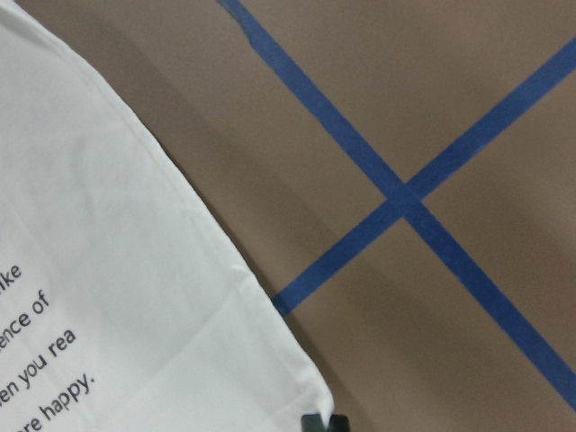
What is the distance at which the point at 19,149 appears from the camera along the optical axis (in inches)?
8.61

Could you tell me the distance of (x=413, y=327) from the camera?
7.16 inches

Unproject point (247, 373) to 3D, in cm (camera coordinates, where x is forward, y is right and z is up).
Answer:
(18.6, -1.9, -7.1)

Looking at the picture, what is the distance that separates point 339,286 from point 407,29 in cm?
11.8

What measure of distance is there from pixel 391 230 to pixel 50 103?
0.183 metres

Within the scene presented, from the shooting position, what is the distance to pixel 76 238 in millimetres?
207

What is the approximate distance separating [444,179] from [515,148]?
0.102 ft

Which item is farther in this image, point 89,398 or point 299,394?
point 89,398

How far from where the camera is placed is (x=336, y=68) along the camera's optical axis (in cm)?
18.9

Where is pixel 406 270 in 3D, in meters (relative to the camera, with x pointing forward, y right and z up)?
(0.183, 0.051, -0.024)

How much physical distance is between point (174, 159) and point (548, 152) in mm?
167

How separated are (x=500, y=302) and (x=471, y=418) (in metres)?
0.051

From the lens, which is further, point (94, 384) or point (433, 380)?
point (94, 384)

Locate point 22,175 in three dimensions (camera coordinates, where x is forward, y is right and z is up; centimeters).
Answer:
(21.8, -14.0, 2.0)

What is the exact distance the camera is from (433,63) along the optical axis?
18.1cm

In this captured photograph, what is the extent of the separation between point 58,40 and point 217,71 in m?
0.089

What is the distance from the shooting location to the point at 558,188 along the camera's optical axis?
171mm

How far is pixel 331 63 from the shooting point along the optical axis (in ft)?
0.622

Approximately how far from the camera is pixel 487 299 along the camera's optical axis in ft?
0.578

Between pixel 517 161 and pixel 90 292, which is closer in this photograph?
pixel 517 161

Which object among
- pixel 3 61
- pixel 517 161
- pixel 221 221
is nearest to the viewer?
pixel 517 161

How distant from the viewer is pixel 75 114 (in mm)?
212

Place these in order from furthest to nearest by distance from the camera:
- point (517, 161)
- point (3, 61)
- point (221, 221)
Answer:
1. point (3, 61)
2. point (221, 221)
3. point (517, 161)
